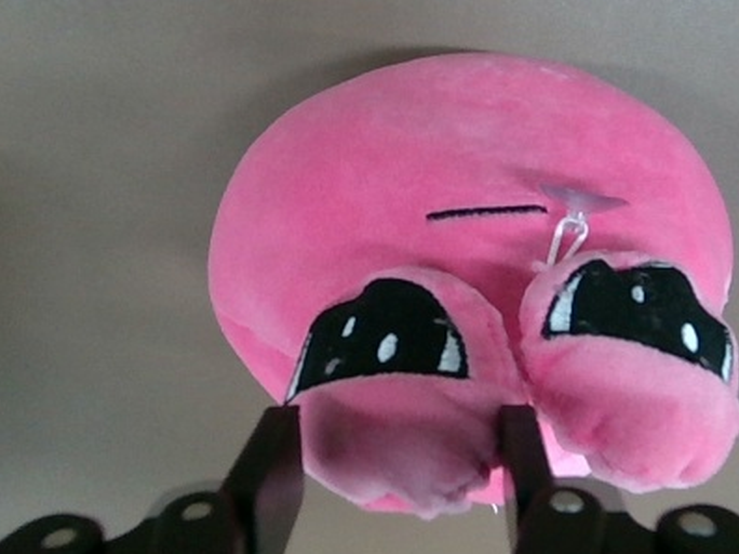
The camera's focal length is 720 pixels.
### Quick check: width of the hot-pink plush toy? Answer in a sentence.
Measured across, the hot-pink plush toy comes to 17.1 cm.

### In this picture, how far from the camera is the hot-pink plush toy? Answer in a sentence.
From where the picture was taken, the hot-pink plush toy is about 19.7 cm away.

